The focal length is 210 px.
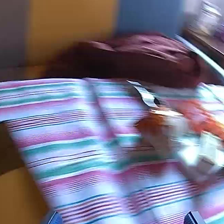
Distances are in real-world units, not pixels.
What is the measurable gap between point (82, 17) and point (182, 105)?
2.071 feet

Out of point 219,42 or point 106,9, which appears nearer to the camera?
point 106,9

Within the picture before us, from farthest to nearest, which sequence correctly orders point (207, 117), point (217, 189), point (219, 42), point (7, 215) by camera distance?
point (219, 42)
point (207, 117)
point (217, 189)
point (7, 215)

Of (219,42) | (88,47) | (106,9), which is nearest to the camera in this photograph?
(88,47)

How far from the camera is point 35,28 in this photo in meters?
0.81

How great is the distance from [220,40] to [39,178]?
1453 mm

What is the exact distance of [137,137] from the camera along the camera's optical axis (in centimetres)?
34.9

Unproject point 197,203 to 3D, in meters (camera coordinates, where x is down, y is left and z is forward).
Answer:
(0.127, -0.123, 0.262)

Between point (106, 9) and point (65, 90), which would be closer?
point (65, 90)

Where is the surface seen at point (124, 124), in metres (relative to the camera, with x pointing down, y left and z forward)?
(0.023, -0.023, 0.370)

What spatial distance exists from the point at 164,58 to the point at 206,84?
22.4 cm

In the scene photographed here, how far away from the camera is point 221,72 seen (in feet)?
2.64

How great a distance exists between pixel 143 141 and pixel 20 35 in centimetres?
74.6

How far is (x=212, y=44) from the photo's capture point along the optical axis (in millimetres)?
1092

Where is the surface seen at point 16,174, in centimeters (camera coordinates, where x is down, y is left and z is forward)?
(7.9, 13.0, 25.4)

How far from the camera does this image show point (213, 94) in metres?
0.57

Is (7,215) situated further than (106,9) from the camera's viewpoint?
No

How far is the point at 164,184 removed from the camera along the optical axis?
281 mm

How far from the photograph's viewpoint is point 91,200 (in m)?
0.24

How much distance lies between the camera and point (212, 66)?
2.719 feet

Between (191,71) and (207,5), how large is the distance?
91.8 cm

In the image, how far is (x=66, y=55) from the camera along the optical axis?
749 mm

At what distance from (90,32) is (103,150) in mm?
716
